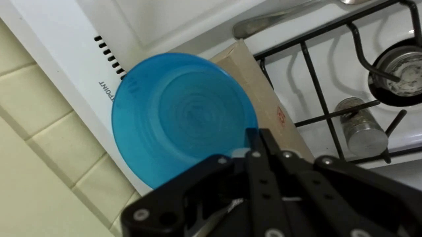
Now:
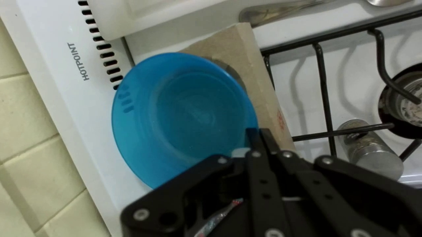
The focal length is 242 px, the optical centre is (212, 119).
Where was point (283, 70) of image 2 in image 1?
[279, 65]
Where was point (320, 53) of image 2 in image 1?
[306, 52]
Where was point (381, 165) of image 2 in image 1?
[369, 139]
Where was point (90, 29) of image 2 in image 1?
[112, 64]
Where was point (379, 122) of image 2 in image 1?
[371, 97]
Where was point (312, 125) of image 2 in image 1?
[312, 104]
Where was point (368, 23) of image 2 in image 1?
[345, 18]
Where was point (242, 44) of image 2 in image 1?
[238, 68]
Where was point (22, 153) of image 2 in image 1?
[86, 173]
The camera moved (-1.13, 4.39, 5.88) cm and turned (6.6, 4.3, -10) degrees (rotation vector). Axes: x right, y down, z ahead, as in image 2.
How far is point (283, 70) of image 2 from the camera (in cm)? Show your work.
In image 1: (279, 65)
Lens distortion: small
Corrected for the turn = (279, 65) rotated by (-6.6, -4.3, 10) degrees = (265, 105)
Parallax in y = 105 - 70 = 35 px
Pixels from centre = 105 - 119 = -14 px
Depth = (focal length × move down - pixels from centre × move ahead) / parallax = (242 × 4.39 - (-14) × 5.88) / 35 = (1062.38 - (-82.32)) / 35 = 1144.7 / 35 = 32.7 cm
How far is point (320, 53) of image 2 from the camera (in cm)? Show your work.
In image 1: (306, 52)
Lens distortion: small
Corrected for the turn = (306, 52) rotated by (-6.6, -4.3, 10) degrees = (291, 97)
Parallax in y = 97 - 53 = 44 px
Pixels from centre = 97 - 119 = -22 px
Depth = (focal length × move down - pixels from centre × move ahead) / parallax = (242 × 4.39 - (-22) × 5.88) / 44 = (1062.38 - (-129.36)) / 44 = 1191.74 / 44 = 27.1 cm
